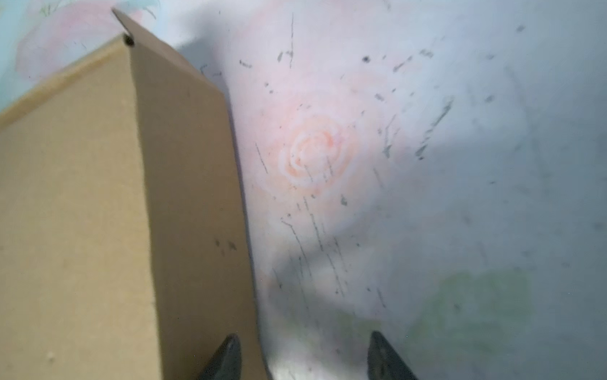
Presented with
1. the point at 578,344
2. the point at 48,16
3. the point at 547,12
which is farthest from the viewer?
the point at 48,16

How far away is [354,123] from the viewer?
0.403 ft

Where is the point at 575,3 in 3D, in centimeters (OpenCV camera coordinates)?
(10.8, -6.9, 10.3)

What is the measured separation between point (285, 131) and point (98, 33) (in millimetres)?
191

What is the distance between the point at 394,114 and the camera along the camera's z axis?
4.63 inches

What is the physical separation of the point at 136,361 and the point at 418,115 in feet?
0.466

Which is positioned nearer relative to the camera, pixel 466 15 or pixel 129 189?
pixel 129 189

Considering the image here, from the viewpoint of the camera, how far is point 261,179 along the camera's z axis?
134 mm

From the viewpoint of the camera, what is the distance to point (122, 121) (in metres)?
0.094

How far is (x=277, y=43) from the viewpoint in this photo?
145 millimetres

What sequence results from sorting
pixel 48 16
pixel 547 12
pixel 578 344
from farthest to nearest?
pixel 48 16
pixel 547 12
pixel 578 344

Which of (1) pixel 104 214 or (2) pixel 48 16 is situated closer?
(1) pixel 104 214

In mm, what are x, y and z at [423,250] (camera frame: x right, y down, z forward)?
(51, 25, 104)

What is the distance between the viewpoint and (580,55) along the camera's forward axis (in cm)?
9.9

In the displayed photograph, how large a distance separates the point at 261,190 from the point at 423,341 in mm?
99

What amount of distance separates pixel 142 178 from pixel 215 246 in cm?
3.9

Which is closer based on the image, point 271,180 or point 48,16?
point 271,180

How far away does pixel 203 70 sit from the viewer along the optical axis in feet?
0.525

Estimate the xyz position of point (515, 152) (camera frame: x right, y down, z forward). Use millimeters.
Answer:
(85, -14, 100)

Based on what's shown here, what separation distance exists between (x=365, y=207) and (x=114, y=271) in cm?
10.3

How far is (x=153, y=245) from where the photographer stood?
0.083 meters

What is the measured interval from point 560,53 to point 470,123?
0.129 ft

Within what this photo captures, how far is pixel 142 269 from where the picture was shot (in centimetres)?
8.2
